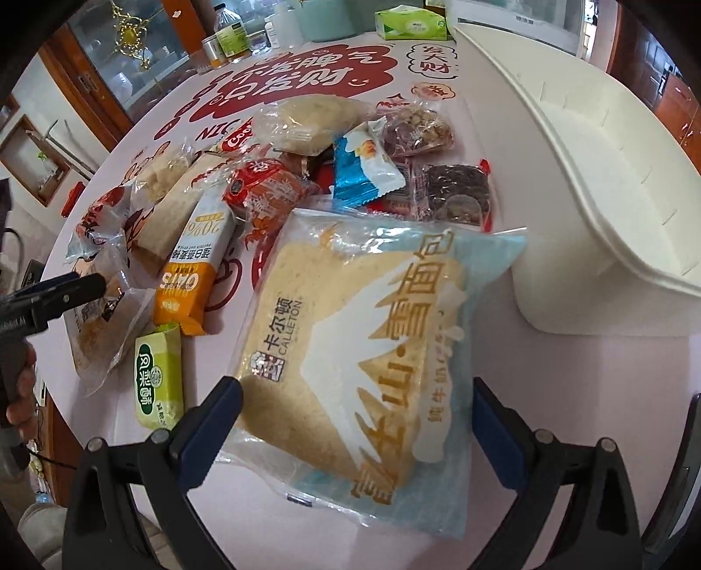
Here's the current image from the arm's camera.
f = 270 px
Say the depth of the spot at column 172, row 324. Give it in centimetres.
14.0
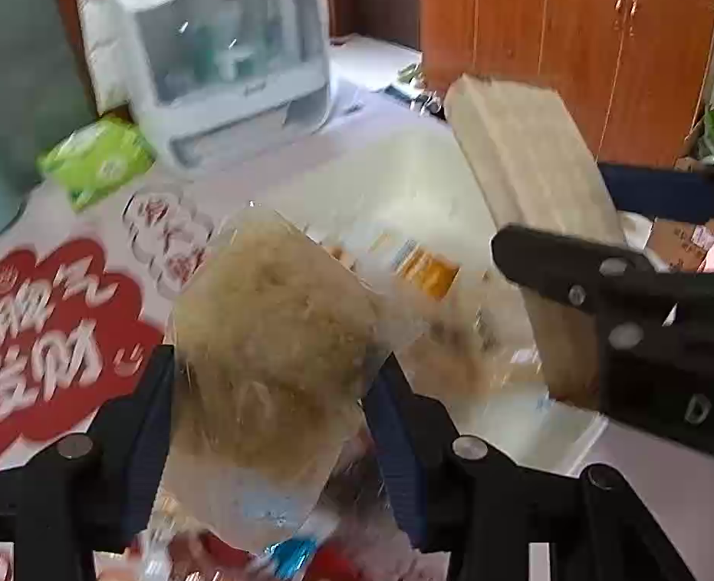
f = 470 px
Say the depth of the spot at column 244, row 103. Give it in centimetres.
51.4
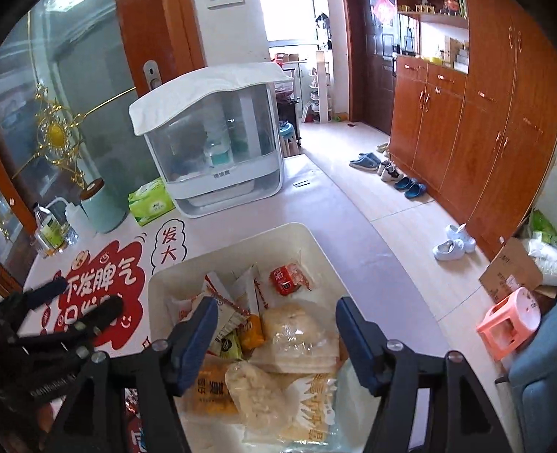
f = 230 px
Say the depth of the spot at column 133, row 264. Give it in centimetres.
42.3
